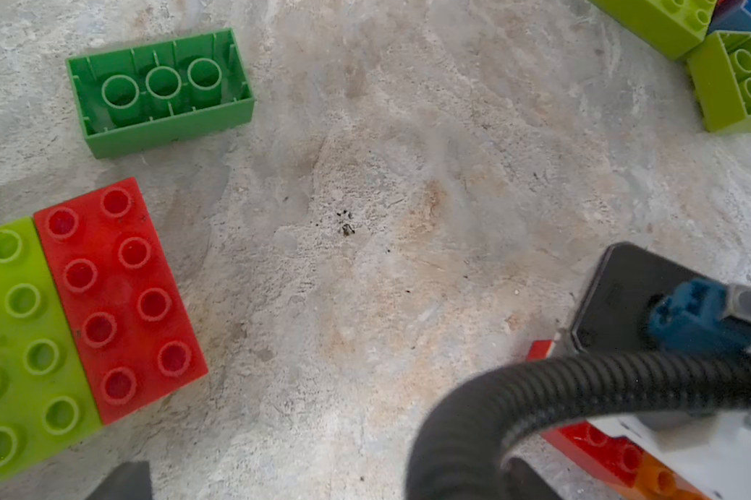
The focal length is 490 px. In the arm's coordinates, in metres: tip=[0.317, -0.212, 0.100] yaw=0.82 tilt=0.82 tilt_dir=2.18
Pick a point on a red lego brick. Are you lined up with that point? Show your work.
Red lego brick: at (121, 294)
Going straight down, the gripper lands at: (271, 430)
Offset right in the image ≈ -0.050 m
Offset up in the image ≈ 0.040 m
Image right, in the arm's axes = (cos(yaw), sin(yaw)) = (cos(0.82), sin(0.82)) = (0.682, 0.731)
Image up, in the arm's axes = (-sin(yaw), cos(yaw)) = (-0.731, 0.682)
Move = offset right * image right + offset up * image up = -0.050 * (0.682, 0.731) + 0.040 * (-0.731, 0.682) = (-0.063, -0.009) m
Target = tip + move = (0.317, -0.212) + (-0.063, -0.009) = (0.254, -0.221) m
Length of the move = sqrt((-0.063)^2 + (-0.009)^2) = 0.064 m
Lined up (within 0.02 m)? 0.064 >= 0.02, so no
